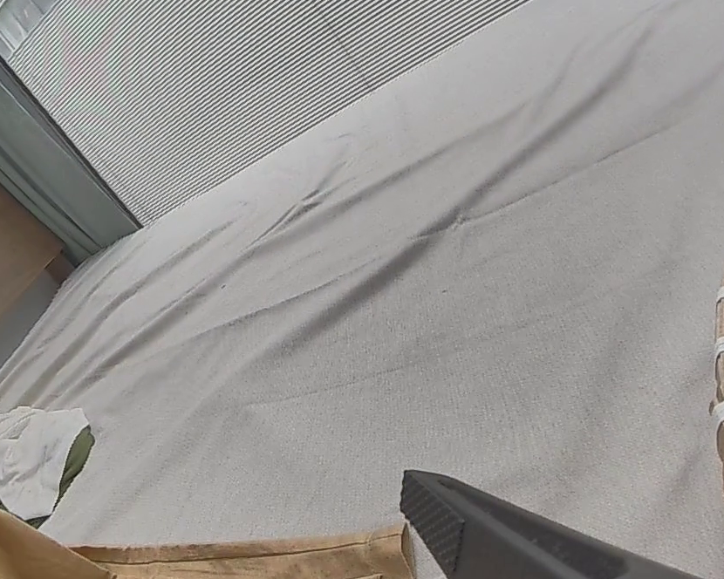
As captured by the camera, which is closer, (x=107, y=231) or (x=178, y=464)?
(x=178, y=464)

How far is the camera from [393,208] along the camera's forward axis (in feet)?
1.793

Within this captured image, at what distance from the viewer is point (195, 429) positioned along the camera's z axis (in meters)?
0.413

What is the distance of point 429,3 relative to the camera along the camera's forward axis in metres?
1.032

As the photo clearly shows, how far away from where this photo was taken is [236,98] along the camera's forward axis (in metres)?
1.136

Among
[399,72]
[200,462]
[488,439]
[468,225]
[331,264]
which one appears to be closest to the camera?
[488,439]

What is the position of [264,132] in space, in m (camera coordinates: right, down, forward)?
(-0.251, -0.435, 1.191)

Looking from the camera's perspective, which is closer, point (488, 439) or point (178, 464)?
point (488, 439)

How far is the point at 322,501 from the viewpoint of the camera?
299mm

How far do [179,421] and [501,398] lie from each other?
31.2 cm

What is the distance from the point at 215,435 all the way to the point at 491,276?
27.6 centimetres

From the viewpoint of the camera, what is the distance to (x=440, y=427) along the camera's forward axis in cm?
30.6

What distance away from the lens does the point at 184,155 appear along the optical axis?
1.220 m

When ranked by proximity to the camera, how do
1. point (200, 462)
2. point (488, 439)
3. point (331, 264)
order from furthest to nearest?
1. point (331, 264)
2. point (200, 462)
3. point (488, 439)

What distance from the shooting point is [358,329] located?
418mm

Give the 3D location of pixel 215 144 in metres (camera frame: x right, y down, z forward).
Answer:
(-0.403, -0.418, 1.206)

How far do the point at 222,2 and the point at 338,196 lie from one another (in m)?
0.739

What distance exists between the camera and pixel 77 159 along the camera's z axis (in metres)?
1.135

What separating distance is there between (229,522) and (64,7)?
1.354 metres

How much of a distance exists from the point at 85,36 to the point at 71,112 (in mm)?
255

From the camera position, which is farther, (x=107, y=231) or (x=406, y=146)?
(x=107, y=231)

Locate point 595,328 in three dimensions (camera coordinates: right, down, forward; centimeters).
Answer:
(15.5, 2.6, 30.3)

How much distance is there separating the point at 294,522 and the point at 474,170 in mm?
398
